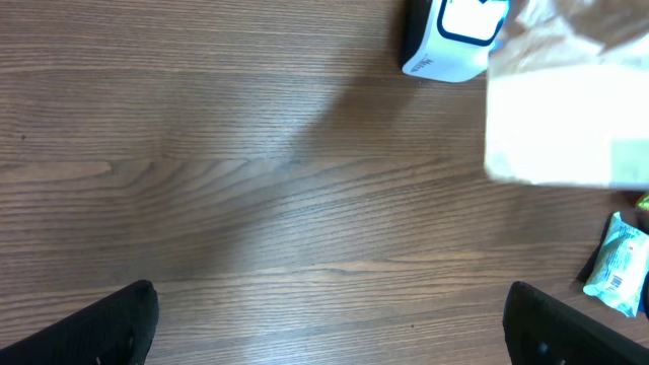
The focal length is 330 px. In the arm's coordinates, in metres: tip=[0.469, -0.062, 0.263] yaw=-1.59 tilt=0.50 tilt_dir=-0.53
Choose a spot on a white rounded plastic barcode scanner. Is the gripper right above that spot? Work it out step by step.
White rounded plastic barcode scanner: pixel (453, 25)
Where the gripper would land: (260, 207)
Gap right in the image: about 0.180 m
Gap up in the image: about 0.185 m
Image right, in the arm's axes = (cos(yaw), sin(yaw)) = (cos(-1.59), sin(-1.59)) = (-0.019, -1.000)
Image up, in the arm's axes = (-sin(yaw), cos(yaw)) = (1.000, -0.019)
Move = gap right * image right + gap up * image up = 0.180 * (-0.019, -1.000) + 0.185 * (1.000, -0.019) = (0.182, -0.184) m
Goal = tip + move = (0.469, -0.062) + (0.182, -0.184) = (0.651, -0.246) m
Distance to move = sqrt(0.182^2 + (-0.184)^2) = 0.259 m
Lined up (within 0.02 m)? 0.259 >= 0.02, so no
